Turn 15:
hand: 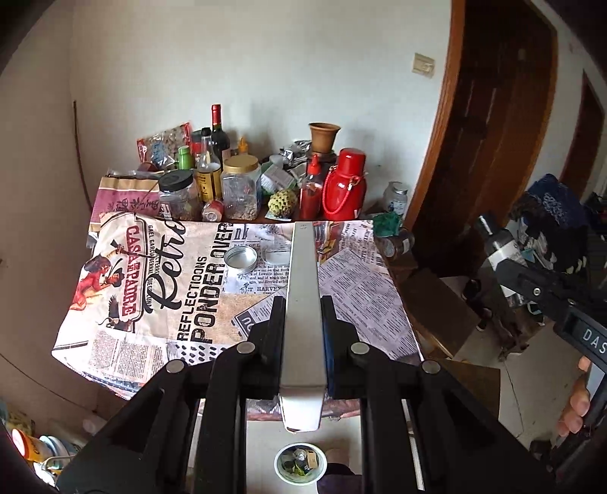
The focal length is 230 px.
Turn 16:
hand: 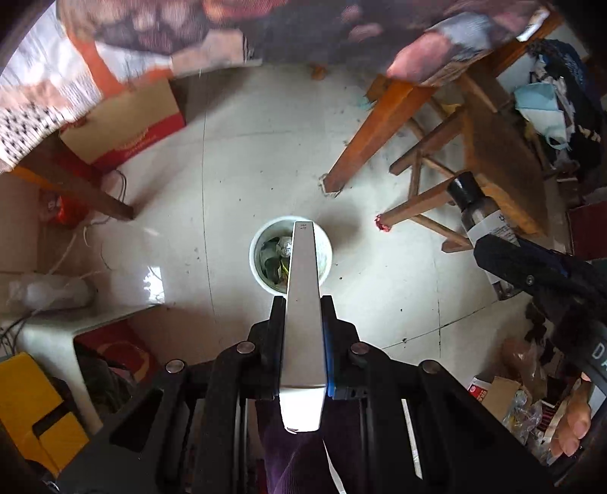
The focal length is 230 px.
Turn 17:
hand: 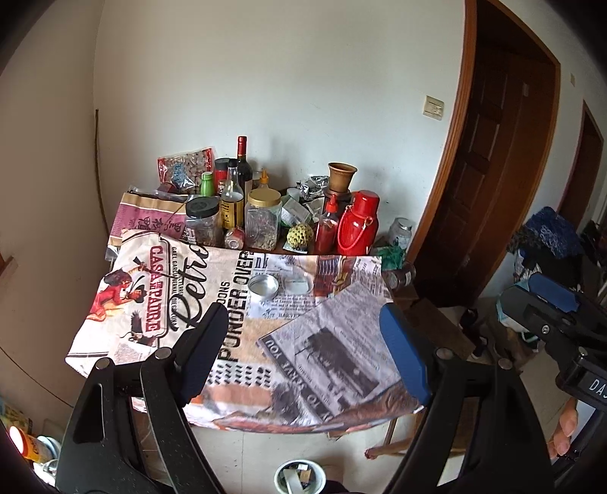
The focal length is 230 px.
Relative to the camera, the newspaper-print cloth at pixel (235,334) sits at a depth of 429 mm.
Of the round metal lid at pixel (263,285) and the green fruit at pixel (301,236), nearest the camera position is the round metal lid.
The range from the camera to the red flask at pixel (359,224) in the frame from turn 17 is 589 mm.
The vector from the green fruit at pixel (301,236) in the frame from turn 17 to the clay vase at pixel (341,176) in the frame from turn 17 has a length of 201 mm.
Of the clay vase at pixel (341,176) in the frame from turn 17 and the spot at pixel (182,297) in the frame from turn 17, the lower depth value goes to the spot at pixel (182,297) in the frame from turn 17.
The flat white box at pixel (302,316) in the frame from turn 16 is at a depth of 97 mm.
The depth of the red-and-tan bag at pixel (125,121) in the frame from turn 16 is 454 mm.
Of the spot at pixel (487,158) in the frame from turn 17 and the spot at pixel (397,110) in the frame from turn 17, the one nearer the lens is the spot at pixel (397,110) in the frame from turn 17.
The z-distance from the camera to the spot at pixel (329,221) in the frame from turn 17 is 651 mm.
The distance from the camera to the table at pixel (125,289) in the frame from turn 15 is 398 mm.
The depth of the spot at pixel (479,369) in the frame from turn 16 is 773 mm.
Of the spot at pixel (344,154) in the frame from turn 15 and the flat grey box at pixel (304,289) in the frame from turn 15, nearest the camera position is the flat grey box at pixel (304,289) in the frame from turn 15.
